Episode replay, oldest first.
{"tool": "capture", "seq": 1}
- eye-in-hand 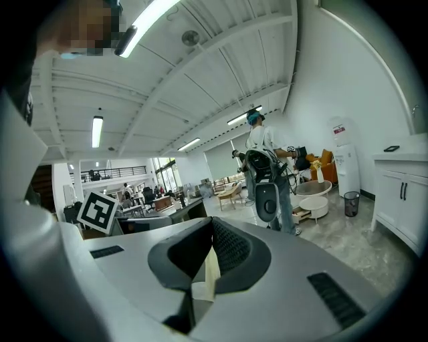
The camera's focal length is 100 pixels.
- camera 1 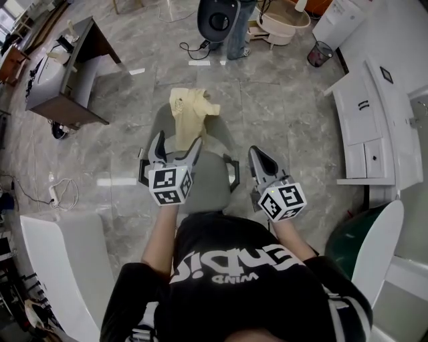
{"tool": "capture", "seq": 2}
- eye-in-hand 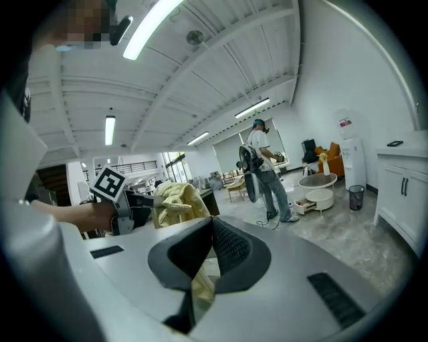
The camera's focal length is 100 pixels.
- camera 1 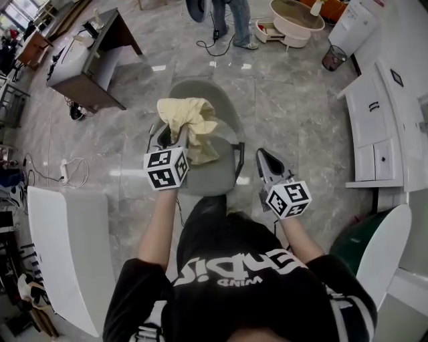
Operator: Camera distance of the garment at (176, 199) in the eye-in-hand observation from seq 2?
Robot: 0.23 meters
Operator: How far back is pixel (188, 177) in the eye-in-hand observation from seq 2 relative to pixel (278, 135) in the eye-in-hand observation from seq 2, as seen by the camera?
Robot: 1.34 meters
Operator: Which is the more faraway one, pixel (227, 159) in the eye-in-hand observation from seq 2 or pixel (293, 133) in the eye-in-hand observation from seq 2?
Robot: pixel (227, 159) in the eye-in-hand observation from seq 2
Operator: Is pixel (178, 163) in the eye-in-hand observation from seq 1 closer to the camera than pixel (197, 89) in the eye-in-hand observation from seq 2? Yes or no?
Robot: no
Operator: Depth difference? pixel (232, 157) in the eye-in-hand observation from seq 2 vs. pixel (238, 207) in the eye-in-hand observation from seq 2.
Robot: 2.36 meters
